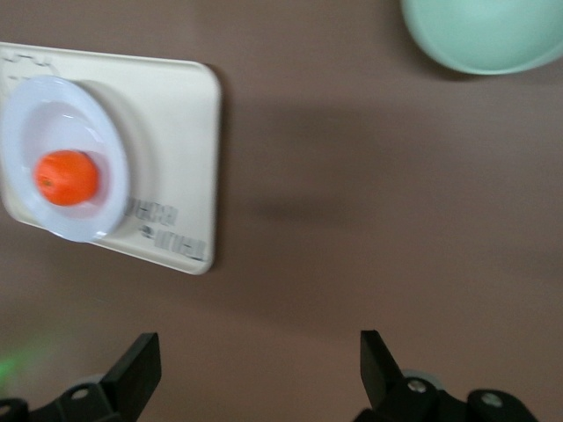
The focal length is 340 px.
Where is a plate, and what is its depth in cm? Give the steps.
Pixel: (49, 114)
Opposite edges: (17, 85), (110, 231)
Size in the image = sqrt((110 - 17)^2 + (231 - 85)^2) = 173 px
True size ≈ 24.3 cm
Depth = focal length * true size / size in the image = 340 * 24.3 / 173 = 47.8 cm
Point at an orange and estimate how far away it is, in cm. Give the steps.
Pixel: (65, 175)
Opposite edges: (66, 150), (66, 205)
Size in the image = 205 - 150 = 55 px
True size ≈ 7.2 cm
Depth = focal length * true size / size in the image = 340 * 7.2 / 55 = 44.5 cm
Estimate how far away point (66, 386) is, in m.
0.65
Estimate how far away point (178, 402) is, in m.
0.56
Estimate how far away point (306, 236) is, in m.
0.40
